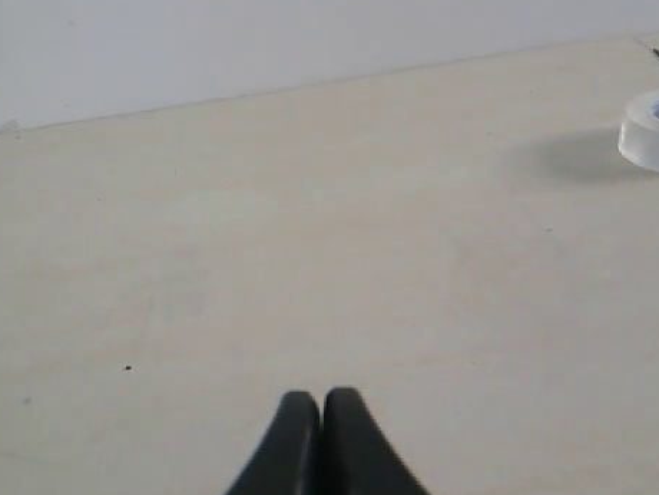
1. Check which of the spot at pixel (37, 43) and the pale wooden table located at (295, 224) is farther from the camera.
the spot at pixel (37, 43)
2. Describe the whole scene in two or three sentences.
A pale, light-wood surface with a few small dark specks fills most of the view, with a plain whitish area beyond its far edge. At the right, what looks like a roll of clear tape is cut off by the edge of the photo and casts a soft shadow to its left. The dark tips of a gripper point in from the bottom.
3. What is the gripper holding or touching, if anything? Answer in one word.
Nothing
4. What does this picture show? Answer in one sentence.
A mostly bare, pale wooden surface seen from above a dark gripper, with a roll of clear tape partly in view at the right edge.
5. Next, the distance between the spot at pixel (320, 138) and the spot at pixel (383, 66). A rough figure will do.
13 cm
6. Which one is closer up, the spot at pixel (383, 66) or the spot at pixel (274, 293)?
the spot at pixel (274, 293)
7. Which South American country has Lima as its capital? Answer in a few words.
Peru
